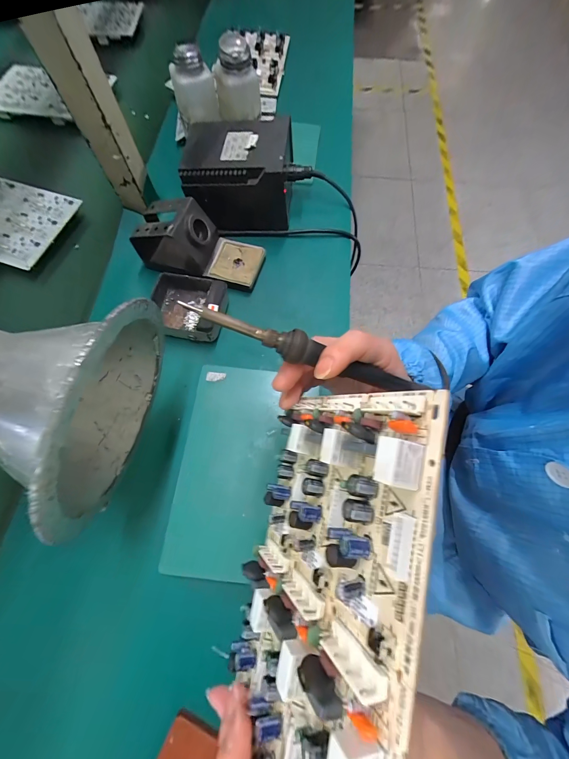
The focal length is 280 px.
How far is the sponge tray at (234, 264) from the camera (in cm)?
39.6
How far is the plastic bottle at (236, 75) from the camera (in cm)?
39.0
